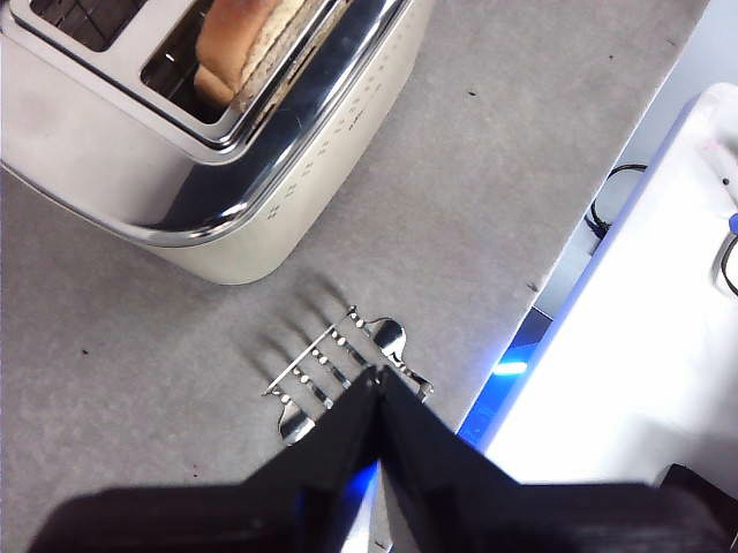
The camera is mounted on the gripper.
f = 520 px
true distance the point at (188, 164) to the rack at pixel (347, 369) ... 219 millimeters.
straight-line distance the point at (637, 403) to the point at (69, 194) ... 400 millimeters.
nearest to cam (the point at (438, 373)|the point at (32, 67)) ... The point at (32, 67).
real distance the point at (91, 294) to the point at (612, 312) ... 392 millimeters.
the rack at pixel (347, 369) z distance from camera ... 389 millimeters.
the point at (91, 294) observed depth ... 375 millimeters.
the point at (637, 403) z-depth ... 406 millimeters.
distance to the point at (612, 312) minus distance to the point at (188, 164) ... 205 millimeters.
